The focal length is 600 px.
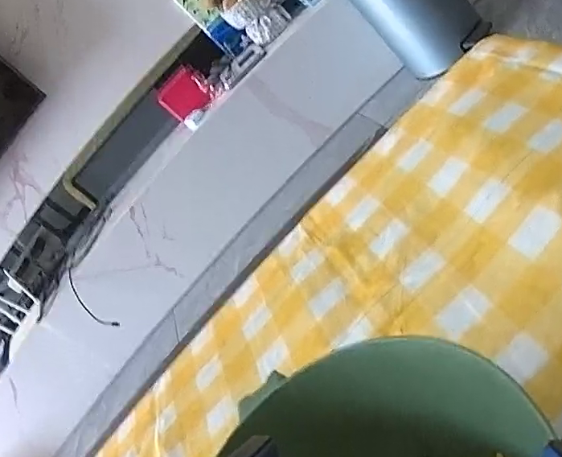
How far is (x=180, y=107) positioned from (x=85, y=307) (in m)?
0.632

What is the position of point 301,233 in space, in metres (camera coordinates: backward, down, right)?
(-0.523, 0.004, 0.018)

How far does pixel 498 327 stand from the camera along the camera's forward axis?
29.1 cm

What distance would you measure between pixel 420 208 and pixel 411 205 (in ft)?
0.045

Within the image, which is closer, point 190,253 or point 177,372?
point 177,372

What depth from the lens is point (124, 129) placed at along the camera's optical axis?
1838mm

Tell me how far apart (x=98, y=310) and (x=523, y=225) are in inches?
61.16

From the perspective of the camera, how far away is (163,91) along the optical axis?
5.787 ft

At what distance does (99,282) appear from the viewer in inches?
66.27

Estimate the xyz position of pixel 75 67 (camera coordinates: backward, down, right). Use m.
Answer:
(-1.709, -0.487, -0.632)

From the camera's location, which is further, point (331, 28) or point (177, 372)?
point (331, 28)

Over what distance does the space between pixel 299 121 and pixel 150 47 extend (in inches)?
20.67

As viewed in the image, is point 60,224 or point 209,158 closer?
point 209,158

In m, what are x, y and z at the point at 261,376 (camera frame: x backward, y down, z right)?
(-0.429, 0.106, -0.016)

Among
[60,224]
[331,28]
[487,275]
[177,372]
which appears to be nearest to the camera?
[487,275]

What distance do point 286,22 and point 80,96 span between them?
648mm

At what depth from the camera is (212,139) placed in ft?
5.346

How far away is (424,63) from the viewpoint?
58.55 inches

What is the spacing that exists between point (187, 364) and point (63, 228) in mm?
1520

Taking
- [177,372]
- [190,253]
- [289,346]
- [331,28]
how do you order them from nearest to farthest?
1. [289,346]
2. [177,372]
3. [331,28]
4. [190,253]

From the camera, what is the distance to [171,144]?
172.6 centimetres

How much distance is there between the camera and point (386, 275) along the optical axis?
0.393 metres

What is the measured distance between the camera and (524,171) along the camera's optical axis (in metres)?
0.351
